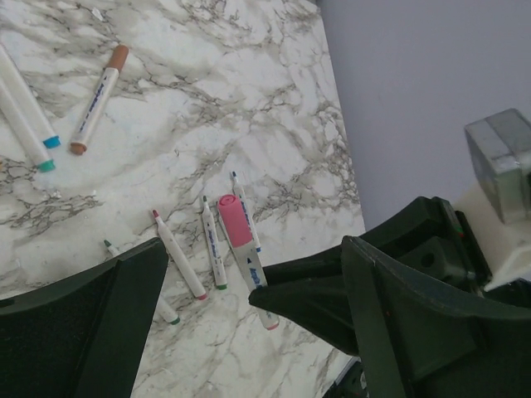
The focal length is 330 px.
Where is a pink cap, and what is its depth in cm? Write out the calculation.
Location: (229, 205)
Edge pixels: (224, 223), (245, 216)
Span in pixels = √((245 - 224)² + (223 - 216)²) = 22 px
True span ≈ 1.2 cm
Depth = focal length × true span / span in pixels = 330 × 1.2 / 22 = 18.0 cm
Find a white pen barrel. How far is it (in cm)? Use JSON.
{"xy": [36, 149], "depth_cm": 25.1}
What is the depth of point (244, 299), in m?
0.417
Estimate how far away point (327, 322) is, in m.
0.211
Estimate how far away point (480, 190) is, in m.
0.177
